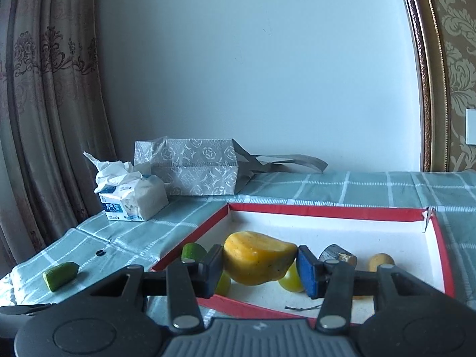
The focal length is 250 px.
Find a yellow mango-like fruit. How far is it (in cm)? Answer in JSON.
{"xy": [258, 258], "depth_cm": 12.5}
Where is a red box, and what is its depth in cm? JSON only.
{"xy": [439, 244], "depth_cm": 22.2}
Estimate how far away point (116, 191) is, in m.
0.47
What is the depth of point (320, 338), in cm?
5.1
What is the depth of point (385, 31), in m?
0.51
